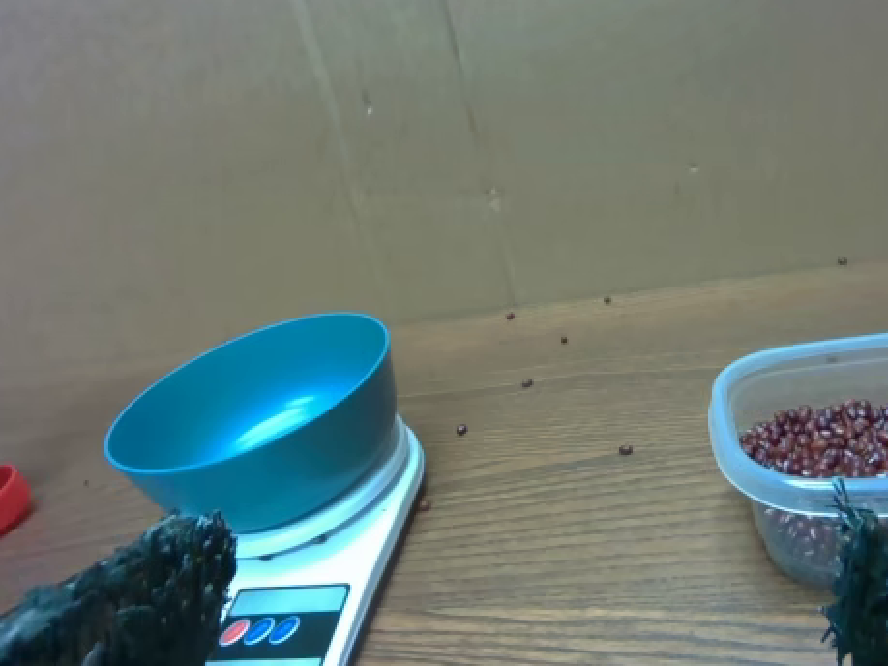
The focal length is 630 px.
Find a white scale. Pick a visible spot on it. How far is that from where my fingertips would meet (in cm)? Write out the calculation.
Where the fingertips would meet: at (539, 553), depth ≈ 9.5 cm
White scale: at (310, 564), depth ≈ 34.1 cm
Ahead = object depth − fingertip depth = 34.1 − 9.5 = 24.6 cm
Right of the fingertips ≈ -12.5 cm
Down from the fingertips ≈ 9.7 cm
Total distance = √(ahead² + right² + down²) = √(24.6² + (-12.5)² + 9.7²) = 29.2 cm
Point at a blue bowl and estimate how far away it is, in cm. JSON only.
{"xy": [217, 440], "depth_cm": 42.5}
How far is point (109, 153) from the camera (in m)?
0.656
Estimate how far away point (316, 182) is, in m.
0.634
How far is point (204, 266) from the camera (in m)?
0.699
